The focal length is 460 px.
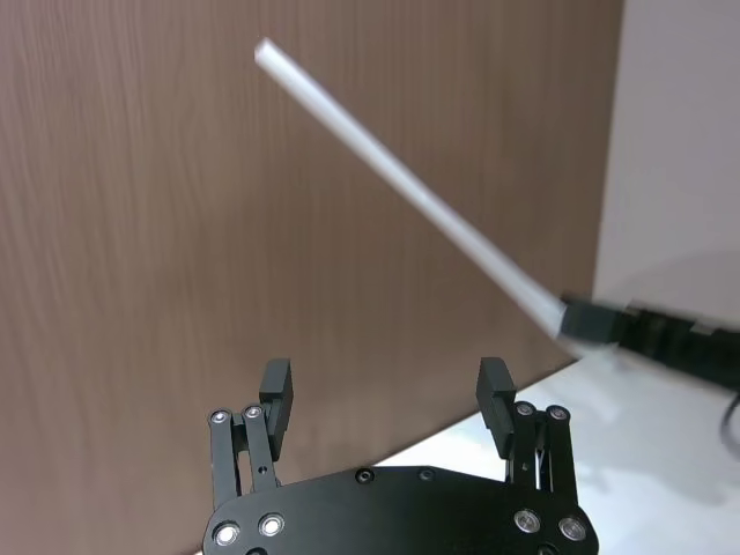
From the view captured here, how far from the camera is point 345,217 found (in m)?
0.44

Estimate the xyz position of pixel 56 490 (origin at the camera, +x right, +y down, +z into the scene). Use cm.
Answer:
(-23.1, 15.6, 33.2)

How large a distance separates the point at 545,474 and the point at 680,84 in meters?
0.69

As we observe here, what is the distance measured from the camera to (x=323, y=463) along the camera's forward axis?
49.0cm

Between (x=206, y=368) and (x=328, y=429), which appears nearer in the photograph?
(x=206, y=368)

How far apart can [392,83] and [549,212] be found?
1.094 feet

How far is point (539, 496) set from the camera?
5.15 inches

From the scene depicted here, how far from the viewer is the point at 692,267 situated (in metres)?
0.65

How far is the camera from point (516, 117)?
1.864 ft

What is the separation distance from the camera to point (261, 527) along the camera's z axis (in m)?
0.13

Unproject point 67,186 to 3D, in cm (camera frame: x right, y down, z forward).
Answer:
(-20.0, -6.2, 29.9)

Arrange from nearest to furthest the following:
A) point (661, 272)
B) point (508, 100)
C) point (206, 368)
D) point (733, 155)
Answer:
1. point (206, 368)
2. point (508, 100)
3. point (733, 155)
4. point (661, 272)

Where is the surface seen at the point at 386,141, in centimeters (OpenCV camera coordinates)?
(1.8, -13.8, 45.4)

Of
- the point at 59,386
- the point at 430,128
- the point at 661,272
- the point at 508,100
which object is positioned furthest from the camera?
the point at 661,272

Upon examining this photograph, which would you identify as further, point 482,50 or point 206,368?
point 482,50

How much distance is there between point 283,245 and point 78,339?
17.3 centimetres

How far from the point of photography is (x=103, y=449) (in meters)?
0.35

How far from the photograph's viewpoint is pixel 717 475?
0.52 m

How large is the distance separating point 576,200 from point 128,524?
68.9 cm

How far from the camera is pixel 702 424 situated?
61.8 centimetres

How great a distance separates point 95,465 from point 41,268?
0.16 m

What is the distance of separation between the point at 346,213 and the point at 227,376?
0.611 feet

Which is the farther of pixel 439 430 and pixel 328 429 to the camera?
pixel 439 430
